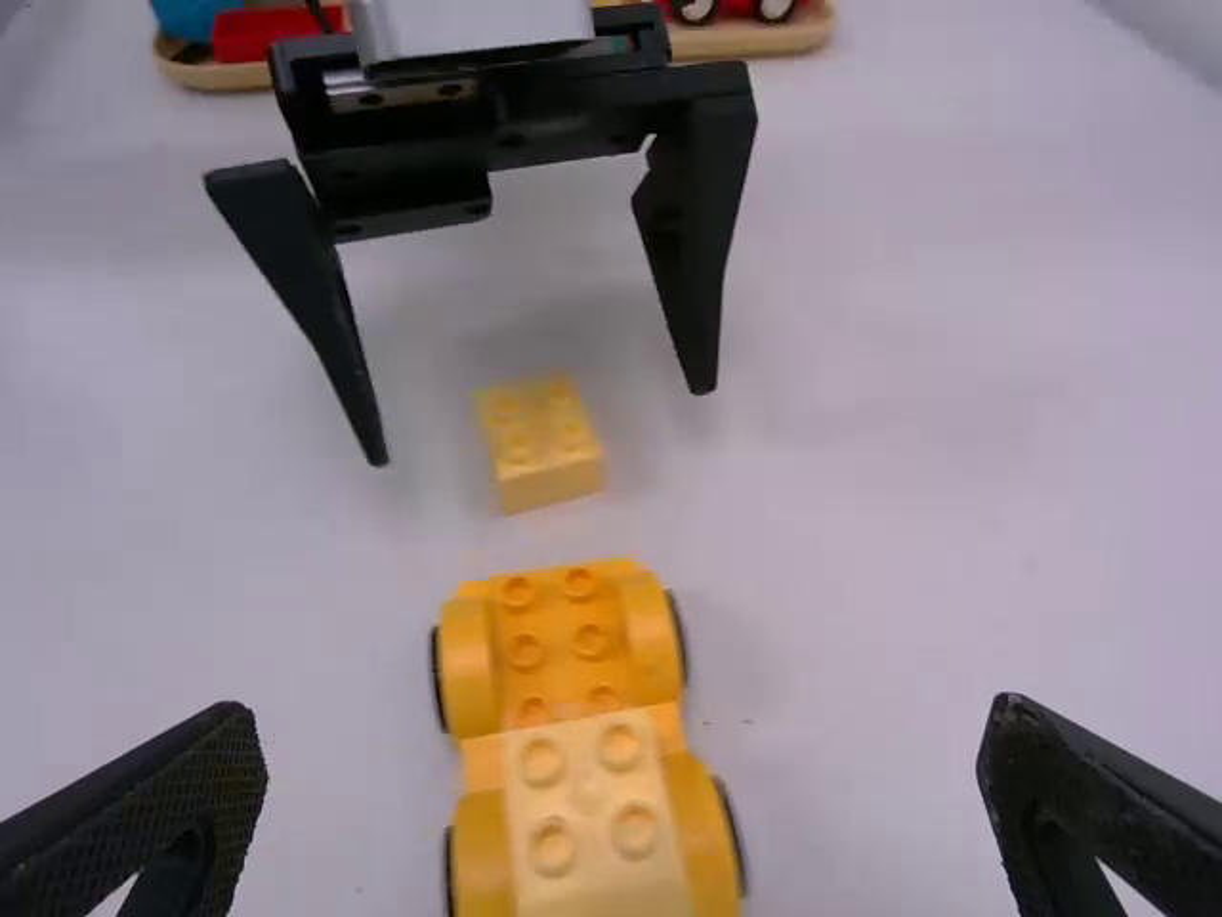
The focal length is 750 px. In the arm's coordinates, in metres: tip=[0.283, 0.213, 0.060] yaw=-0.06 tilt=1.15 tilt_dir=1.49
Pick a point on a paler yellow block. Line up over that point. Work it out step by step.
Paler yellow block: pixel (537, 425)
Spot straight below the gripper: (603, 856)
Error right in the image ~ -0.021 m
Error up in the image ~ 0.127 m
Image right, in the arm's axes = (cos(yaw), sin(yaw)) = (cos(-0.06), sin(-0.06)) = (0.998, -0.060)
Image up, in the arm's axes = (-sin(yaw), cos(yaw)) = (0.060, 0.998)
Move = error right * image right + error up * image up = -0.021 * (0.998, -0.060) + 0.127 * (0.060, 0.998) = (-0.013, 0.128) m
New position = tip + move = (0.283, 0.213) + (-0.013, 0.128) = (0.270, 0.341) m
Distance to move = sqrt((-0.013)**2 + 0.128**2) = 0.129 m
Lined up to begin with (within 0.02 m)? 0.129 >= 0.02, so no
